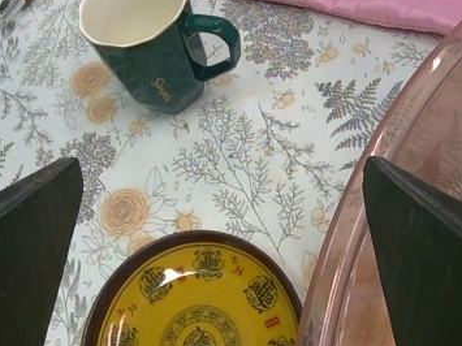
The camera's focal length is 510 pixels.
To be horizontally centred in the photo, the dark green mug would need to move right.
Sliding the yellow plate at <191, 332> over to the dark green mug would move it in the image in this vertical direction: up.
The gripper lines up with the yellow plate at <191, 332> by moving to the left.
